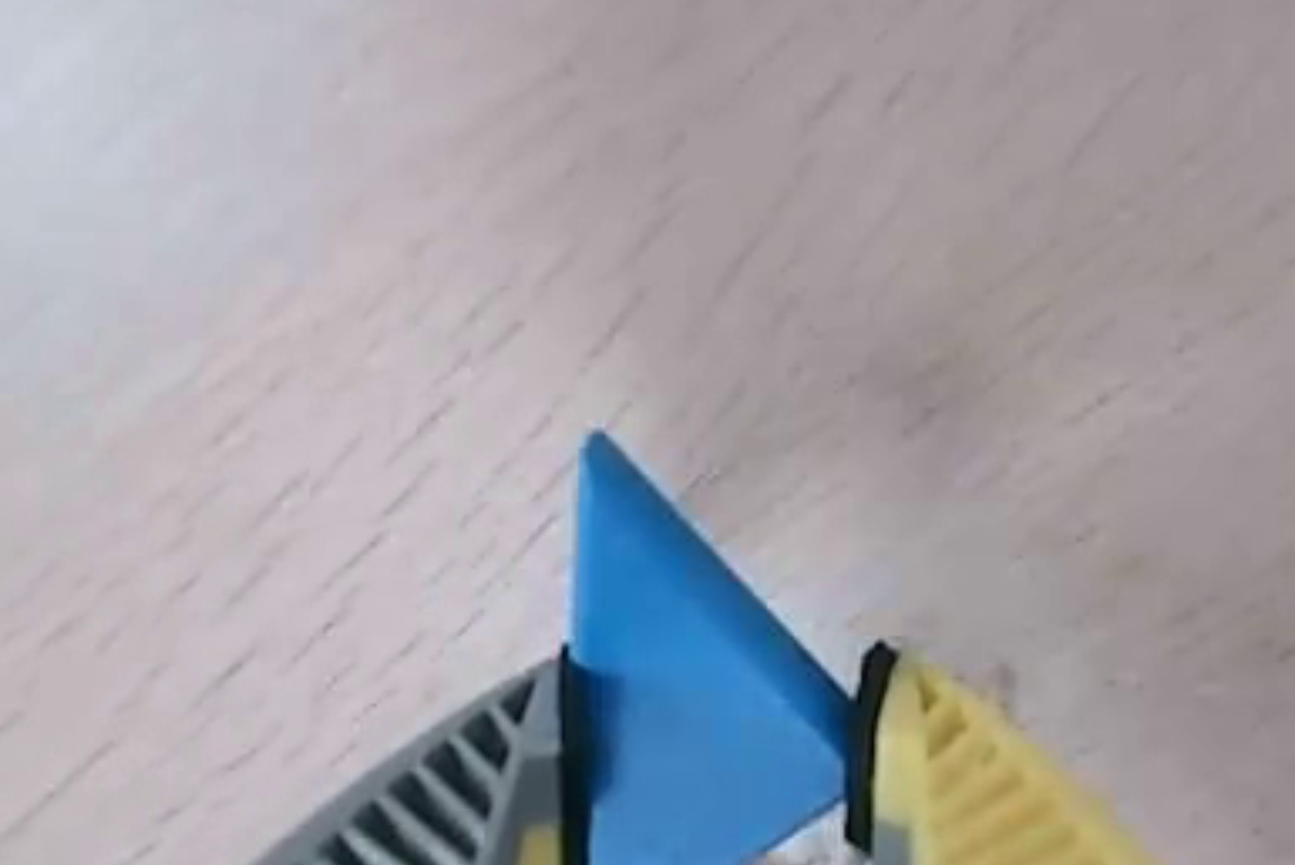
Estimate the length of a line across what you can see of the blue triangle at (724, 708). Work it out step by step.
True size ≈ 2.3 cm
Opposite edges: (563, 706), (849, 710)
Apparent size = √((849 - 563)² + (710 - 706)²) = 286 px
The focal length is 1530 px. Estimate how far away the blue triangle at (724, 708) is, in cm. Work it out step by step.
Depth = focal length × true size / apparent size = 1530 × 2.3 / 286 = 12.3 cm
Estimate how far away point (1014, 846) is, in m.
0.104
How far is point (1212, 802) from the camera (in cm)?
15.5
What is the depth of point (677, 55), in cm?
13.3
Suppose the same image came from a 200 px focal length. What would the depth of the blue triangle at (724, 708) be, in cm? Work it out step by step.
Depth = focal length × true size / apparent size = 200 × 2.3 / 286 = 1.6 cm
